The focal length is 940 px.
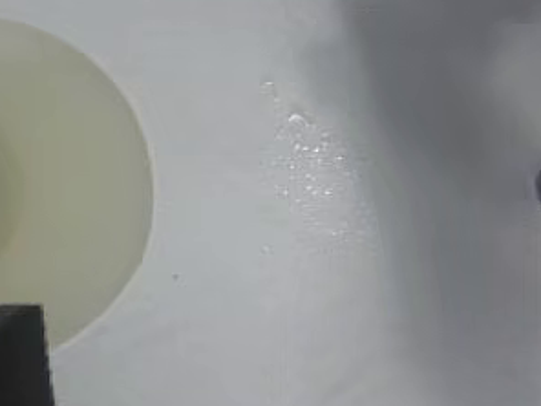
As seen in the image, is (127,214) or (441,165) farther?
(441,165)

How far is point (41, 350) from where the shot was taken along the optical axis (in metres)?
0.126

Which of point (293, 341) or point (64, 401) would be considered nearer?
point (64, 401)

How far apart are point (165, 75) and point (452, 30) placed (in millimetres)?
113

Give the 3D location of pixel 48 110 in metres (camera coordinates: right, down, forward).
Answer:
(-0.053, -0.022, 0.234)

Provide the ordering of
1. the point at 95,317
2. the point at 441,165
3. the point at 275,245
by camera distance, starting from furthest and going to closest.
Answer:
the point at 441,165 → the point at 275,245 → the point at 95,317

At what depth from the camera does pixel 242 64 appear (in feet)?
0.996

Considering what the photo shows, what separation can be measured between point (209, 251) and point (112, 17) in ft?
0.250

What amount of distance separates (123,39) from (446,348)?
15.6cm

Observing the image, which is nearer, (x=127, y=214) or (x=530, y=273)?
(x=127, y=214)

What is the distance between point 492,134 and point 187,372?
0.144 meters

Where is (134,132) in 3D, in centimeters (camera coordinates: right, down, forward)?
(-2.9, -1.5, 20.7)

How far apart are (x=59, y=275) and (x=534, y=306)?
0.198 m

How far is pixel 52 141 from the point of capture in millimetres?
245

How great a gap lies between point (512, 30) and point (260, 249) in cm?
13.5

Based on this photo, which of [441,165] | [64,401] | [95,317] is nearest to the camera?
[95,317]

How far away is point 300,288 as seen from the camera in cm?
31.2

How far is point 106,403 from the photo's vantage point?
283 mm

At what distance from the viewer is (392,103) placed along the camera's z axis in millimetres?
329

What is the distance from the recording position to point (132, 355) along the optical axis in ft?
0.939

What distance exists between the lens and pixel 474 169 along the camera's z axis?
346 millimetres

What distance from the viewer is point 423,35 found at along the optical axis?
0.336 m

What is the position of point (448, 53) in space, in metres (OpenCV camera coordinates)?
(0.065, -0.055, 0.341)
